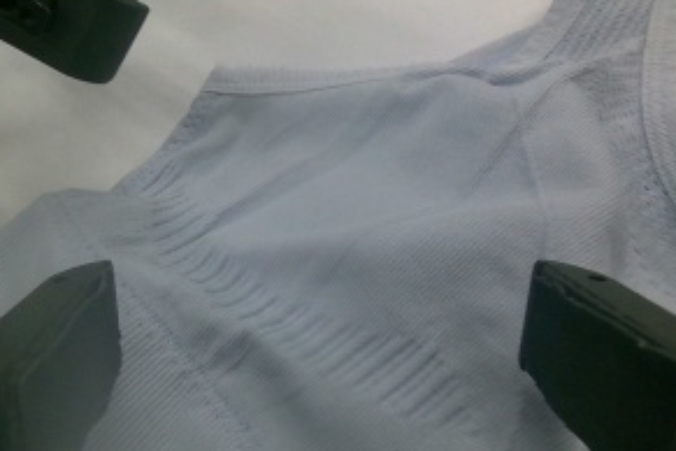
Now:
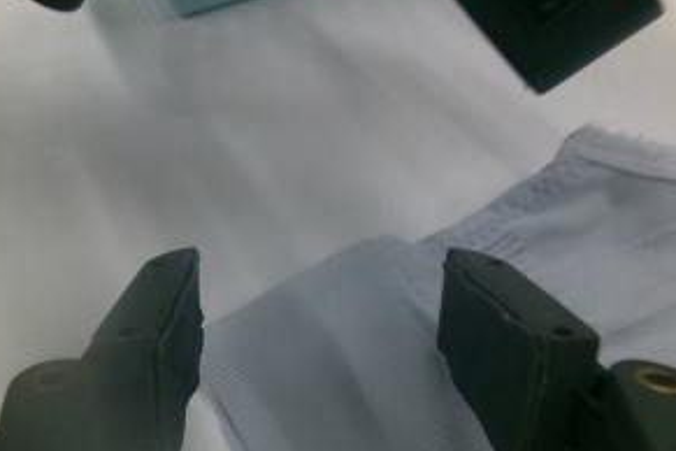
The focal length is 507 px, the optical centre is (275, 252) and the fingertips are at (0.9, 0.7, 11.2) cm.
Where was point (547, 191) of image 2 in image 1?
[193, 124]
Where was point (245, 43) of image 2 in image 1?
out of view
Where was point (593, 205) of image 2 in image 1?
[227, 126]
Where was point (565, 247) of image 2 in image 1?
[212, 163]
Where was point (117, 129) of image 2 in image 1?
out of view
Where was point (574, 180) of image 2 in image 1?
[208, 110]
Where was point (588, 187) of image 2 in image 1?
[220, 113]
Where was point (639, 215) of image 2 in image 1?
[260, 125]
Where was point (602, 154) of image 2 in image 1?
[224, 86]
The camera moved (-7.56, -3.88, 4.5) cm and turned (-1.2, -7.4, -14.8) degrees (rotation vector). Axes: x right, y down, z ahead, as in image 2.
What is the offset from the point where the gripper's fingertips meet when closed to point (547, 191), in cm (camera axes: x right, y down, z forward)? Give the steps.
Match in image 1: (193, 124)
Lens distortion: small
Corrected for the turn = (193, 124) rotated by (1.2, 7.4, 14.8) degrees = (295, 106)
Shift in x = 295 − 547 = -252 px
Pixels from centre = 295 − 275 = 20 px
Depth = (focal length × move right − pixels from centre × move ahead) / shift = (507 × (-7.56) − 20 × 4.5) / (-252) = (-3832.92 − 90) / (-252) = -3922.92 / (-252) = 15.6 cm
Right of the camera = (x − centre x) × depth / focal length = (547 − 275) × 15.6 / 507 = 8.4 cm
Down from the camera = (y − centre y) × depth / focal length = (191 − 252) × 15.6 / 507 = -1.9 cm
Offset = (right, down, depth) − fingertips = (8.4, -1.9, 15.6) − (0.9, 0.7, 11.2) = (7.5, -2.6, 4.4) cm
Would closing now pinch that exact spot? no
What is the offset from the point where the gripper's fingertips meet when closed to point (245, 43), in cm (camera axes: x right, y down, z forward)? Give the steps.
Match in image 1: out of view, so can't triangulate
Estimated depth ≈ 22.2 cm
Right of the camera = (x − centre x) × depth / focal length = (245 − 275) × 22.2 / 507 = -1.3 cm
Down from the camera = (y − centre y) × depth / focal length = (43 − 252) × 22.2 / 507 = -9.2 cm
Offset = (right, down, depth) − fingertips = (-1.3, -9.2, 22.2) − (0.9, 0.7, 11.2) = (-2.2, -9.9, 11.0) cm
Would closing now pinch that exact spot? no
